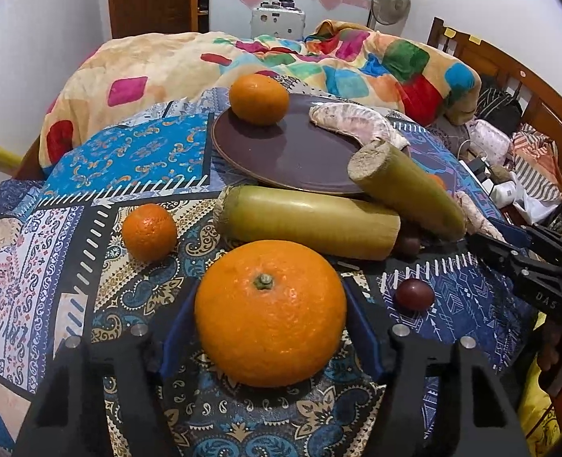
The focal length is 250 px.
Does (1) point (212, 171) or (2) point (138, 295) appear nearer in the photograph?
(2) point (138, 295)

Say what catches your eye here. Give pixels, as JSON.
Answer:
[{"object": "patchwork blanket", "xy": [270, 63]}, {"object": "bed", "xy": [549, 114]}]

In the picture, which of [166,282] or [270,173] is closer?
[166,282]

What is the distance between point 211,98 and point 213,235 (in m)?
0.319

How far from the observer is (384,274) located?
0.152 metres

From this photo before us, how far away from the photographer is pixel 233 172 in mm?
203

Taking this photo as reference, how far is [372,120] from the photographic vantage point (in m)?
0.228

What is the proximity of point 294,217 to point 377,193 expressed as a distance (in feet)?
0.172

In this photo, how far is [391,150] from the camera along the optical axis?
12.5 centimetres

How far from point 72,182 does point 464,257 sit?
0.377 m

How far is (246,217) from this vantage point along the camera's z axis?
0.463ft

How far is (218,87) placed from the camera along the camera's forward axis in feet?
1.301

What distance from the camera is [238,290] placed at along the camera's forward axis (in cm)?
8.7

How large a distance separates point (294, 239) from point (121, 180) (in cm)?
16.6

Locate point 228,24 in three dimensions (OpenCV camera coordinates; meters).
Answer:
(-0.390, -1.558, 1.376)

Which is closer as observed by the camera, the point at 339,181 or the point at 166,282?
the point at 166,282

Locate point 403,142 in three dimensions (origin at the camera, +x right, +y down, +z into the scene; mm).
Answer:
(125, -85, 216)

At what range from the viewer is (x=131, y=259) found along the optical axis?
0.471 feet
